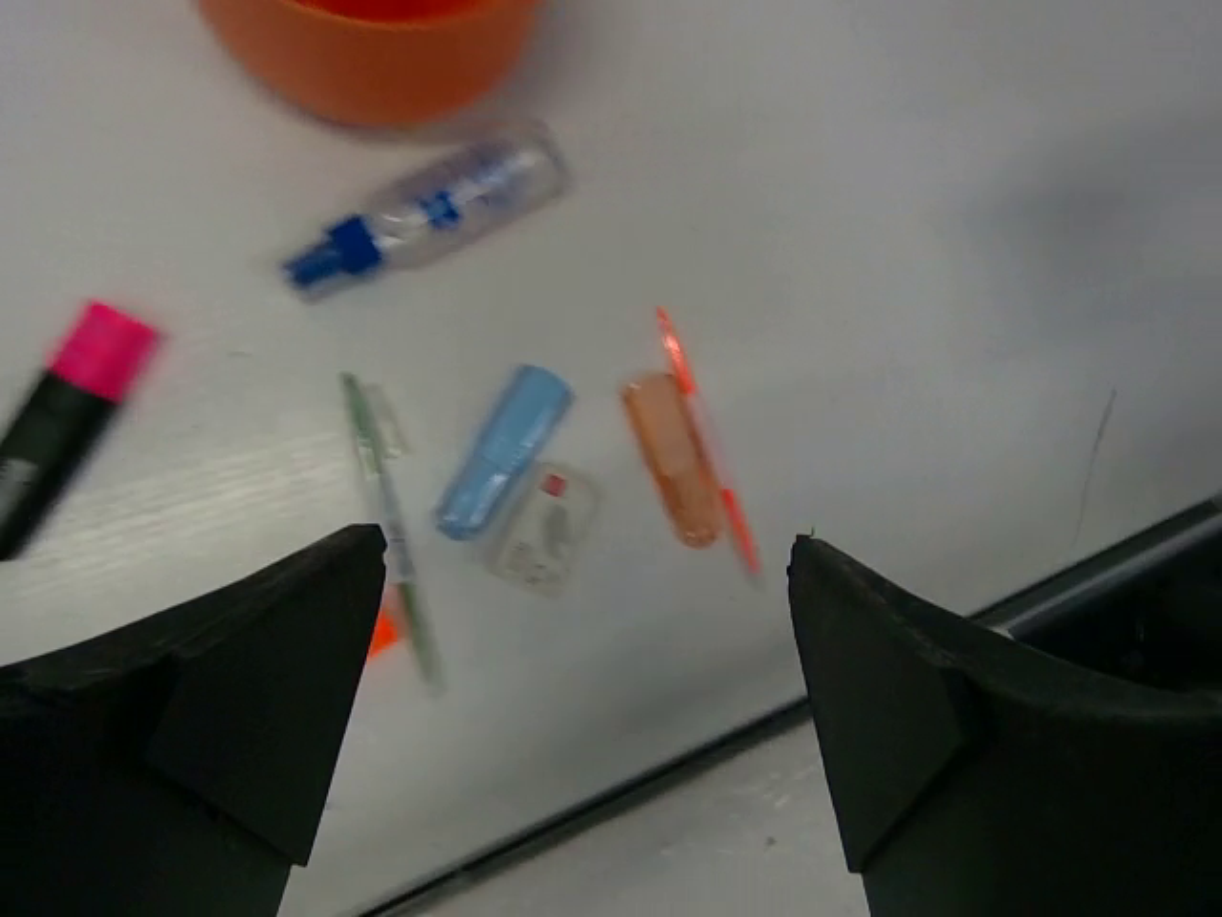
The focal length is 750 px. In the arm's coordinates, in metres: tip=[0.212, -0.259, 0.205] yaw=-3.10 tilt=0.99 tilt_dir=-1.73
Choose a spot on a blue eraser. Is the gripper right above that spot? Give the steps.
Blue eraser: pixel (501, 449)
Spot straight below the gripper: (473, 533)
Gap right in the picture ≈ 0.010 m
Gap up in the picture ≈ 0.037 m
Picture right, in the arm's axes = (cos(yaw), sin(yaw)) = (cos(-3.10), sin(-3.10)) = (-0.999, -0.042)
Picture up, in the arm's axes = (-sin(yaw), cos(yaw)) = (0.042, -0.999)
Move = gap right × picture right + gap up × picture up = 0.010 × (-0.999, -0.042) + 0.037 × (0.042, -0.999) = (-0.008, -0.037) m
Target = tip + move = (0.212, -0.259) + (-0.008, -0.037) = (0.204, -0.296) m
Distance to move = √((-0.008)² + (-0.037)²) = 0.038 m
Lined up (within 0.02 m)? 0.038 ≥ 0.02, so no
